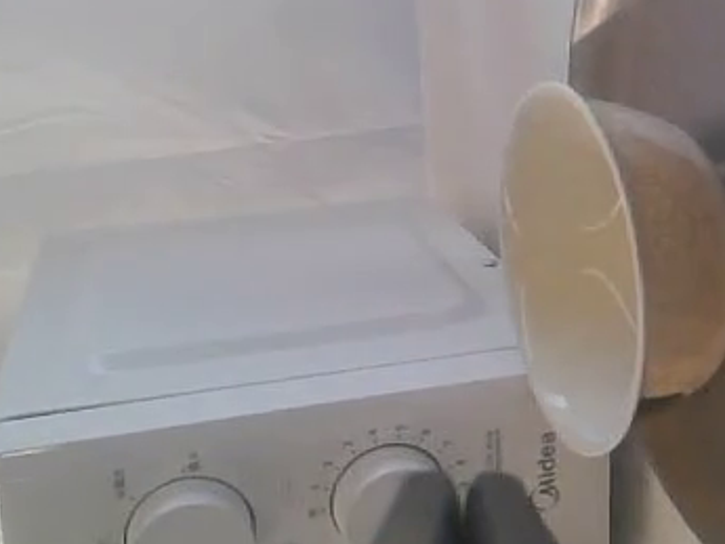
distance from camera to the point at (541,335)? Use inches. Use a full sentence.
The distance from the camera to the point at (541,335) is 16 in.
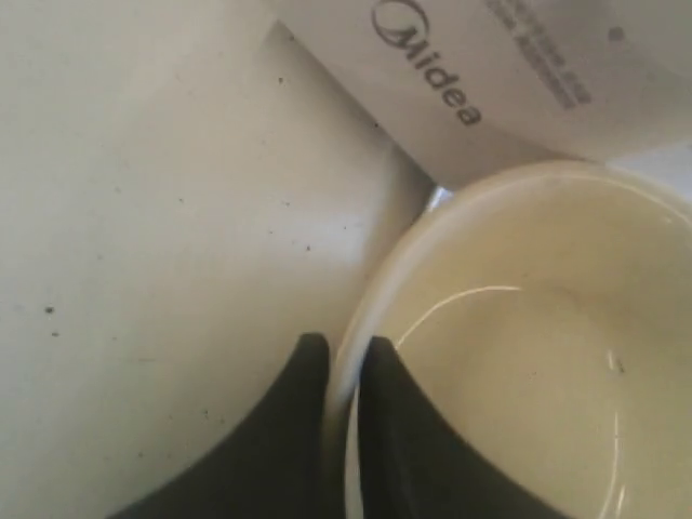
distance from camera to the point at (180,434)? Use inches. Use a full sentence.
The distance from the camera to the point at (180,434) is 5 in.
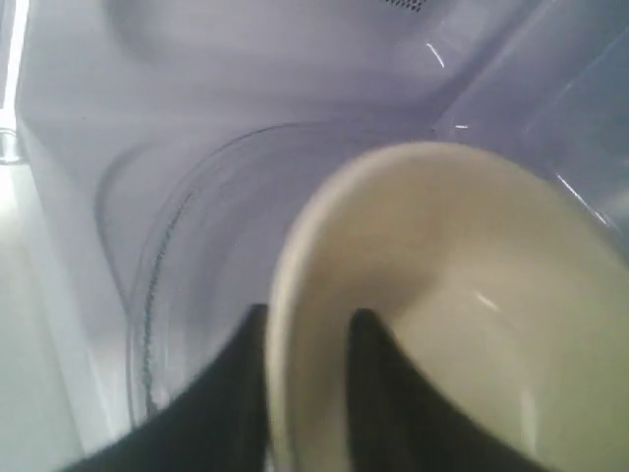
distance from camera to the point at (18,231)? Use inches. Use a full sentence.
The distance from the camera to the point at (18,231) is 8 in.
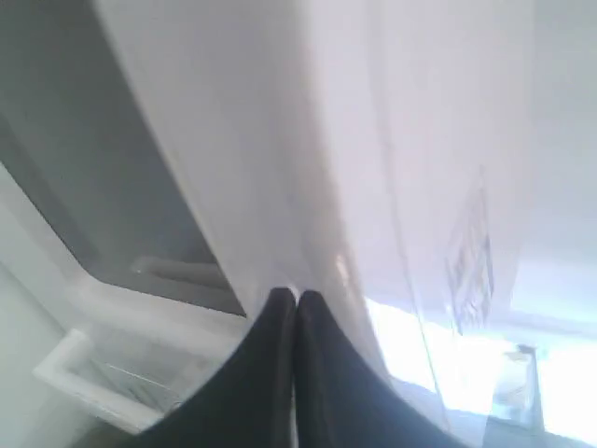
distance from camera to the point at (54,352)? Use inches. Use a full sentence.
The distance from the camera to the point at (54,352) is 12 in.
